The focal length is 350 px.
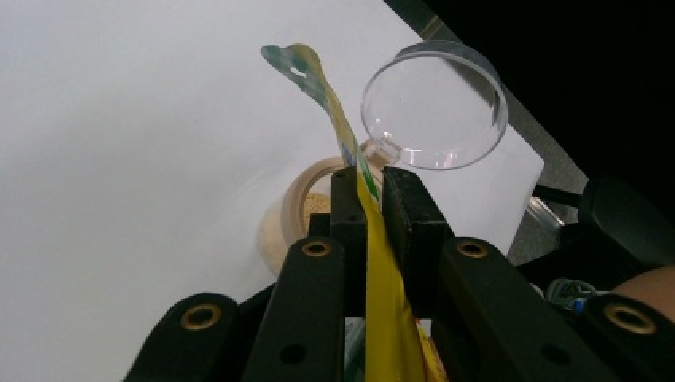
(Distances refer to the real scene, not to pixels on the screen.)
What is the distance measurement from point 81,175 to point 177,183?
0.062m

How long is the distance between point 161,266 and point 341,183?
0.198 meters

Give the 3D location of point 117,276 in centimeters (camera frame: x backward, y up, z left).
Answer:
(-23.6, -5.8, 15.2)

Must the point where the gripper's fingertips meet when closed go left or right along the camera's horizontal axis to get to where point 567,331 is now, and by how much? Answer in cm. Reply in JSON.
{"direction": "right", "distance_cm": 2.5}

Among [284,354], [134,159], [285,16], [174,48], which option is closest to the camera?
[284,354]

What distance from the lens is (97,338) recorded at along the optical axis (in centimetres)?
22.3

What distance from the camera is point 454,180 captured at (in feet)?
1.246

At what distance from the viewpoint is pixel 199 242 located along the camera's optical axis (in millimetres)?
263

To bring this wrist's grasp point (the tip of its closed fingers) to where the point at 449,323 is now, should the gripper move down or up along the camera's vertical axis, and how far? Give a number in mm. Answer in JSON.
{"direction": "down", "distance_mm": 26}

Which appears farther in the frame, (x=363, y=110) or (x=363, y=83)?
(x=363, y=83)

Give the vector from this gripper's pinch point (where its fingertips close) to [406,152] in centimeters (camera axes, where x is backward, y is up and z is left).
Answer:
(-10.8, 2.7, -3.4)

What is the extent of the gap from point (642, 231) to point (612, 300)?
1.387ft

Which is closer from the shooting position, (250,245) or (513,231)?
(250,245)

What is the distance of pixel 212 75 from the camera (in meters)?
0.301

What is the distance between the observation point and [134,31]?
0.284 meters

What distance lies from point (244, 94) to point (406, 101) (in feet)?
0.546

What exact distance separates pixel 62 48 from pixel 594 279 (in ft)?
2.047

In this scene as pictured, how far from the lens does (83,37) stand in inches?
10.51

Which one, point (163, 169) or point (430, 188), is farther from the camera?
point (430, 188)

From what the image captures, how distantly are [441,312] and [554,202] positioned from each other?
161.1 cm

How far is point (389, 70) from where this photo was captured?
18.2 centimetres

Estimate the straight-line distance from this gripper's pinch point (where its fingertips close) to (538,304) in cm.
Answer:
6.1

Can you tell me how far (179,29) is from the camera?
0.983 feet

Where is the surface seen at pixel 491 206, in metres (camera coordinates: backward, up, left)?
(-0.393, -0.017, -0.175)

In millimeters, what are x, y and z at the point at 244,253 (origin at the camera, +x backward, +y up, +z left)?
(-274, -50, 74)

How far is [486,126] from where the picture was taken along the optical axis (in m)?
0.189

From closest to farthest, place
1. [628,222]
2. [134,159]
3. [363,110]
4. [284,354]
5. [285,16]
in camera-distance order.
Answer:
[284,354] < [363,110] < [134,159] < [285,16] < [628,222]
